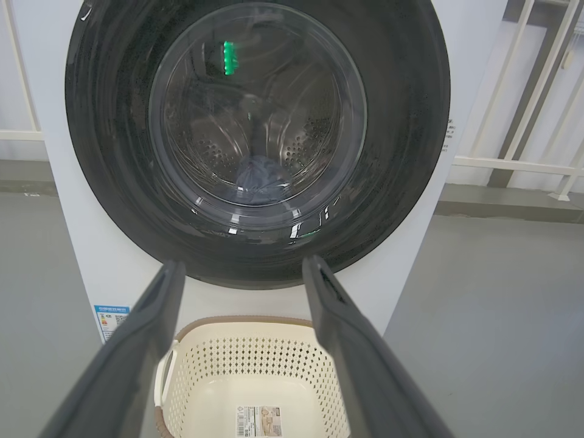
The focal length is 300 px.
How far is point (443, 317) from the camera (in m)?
0.745
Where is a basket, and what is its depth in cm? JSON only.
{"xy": [246, 365], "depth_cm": 57.1}
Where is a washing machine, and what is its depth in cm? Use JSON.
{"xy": [251, 120], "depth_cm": 43.3}
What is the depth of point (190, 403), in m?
0.521
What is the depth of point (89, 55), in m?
0.337
